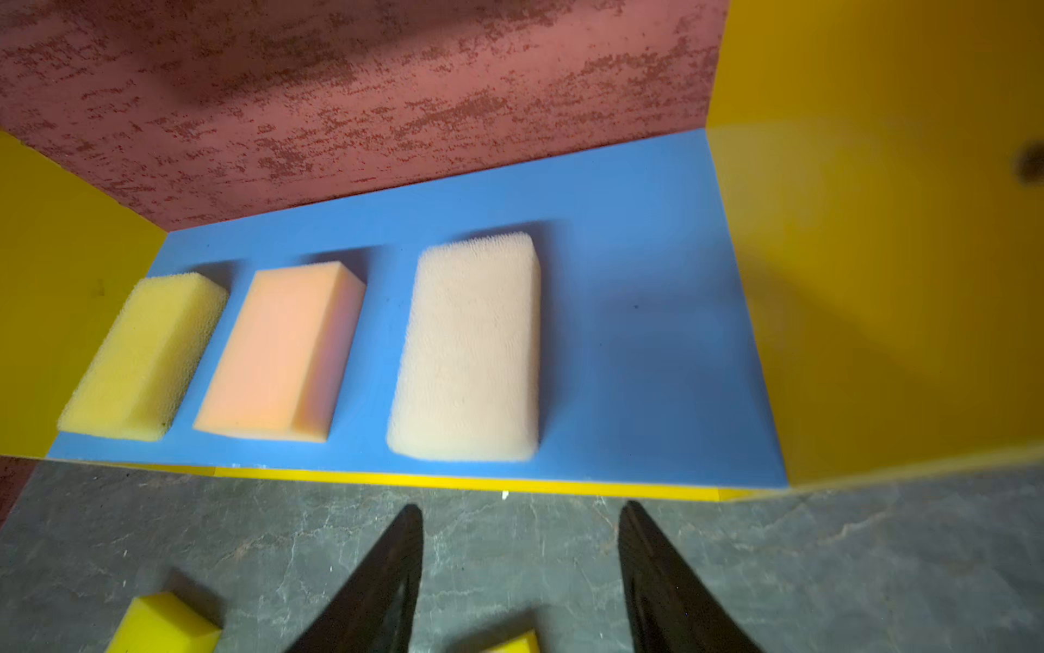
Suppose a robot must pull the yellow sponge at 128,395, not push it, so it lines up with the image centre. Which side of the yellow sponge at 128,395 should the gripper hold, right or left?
right

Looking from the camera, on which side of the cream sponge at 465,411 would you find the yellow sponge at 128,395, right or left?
left

